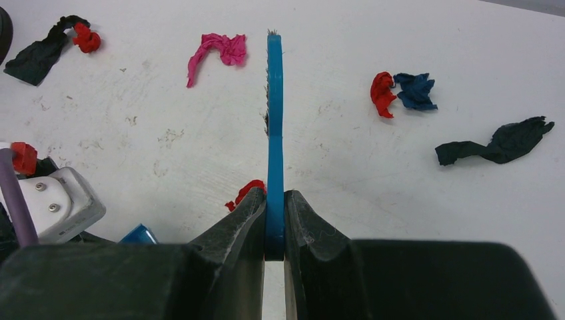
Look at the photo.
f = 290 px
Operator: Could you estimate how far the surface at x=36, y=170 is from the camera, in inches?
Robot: 7.9
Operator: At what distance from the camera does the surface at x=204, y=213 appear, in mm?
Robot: 354
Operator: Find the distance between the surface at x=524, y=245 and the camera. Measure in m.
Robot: 0.298
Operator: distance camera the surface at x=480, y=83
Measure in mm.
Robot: 364
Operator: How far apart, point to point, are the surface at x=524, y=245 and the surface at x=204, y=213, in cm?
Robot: 35.2
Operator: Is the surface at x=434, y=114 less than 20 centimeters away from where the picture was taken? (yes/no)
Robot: No
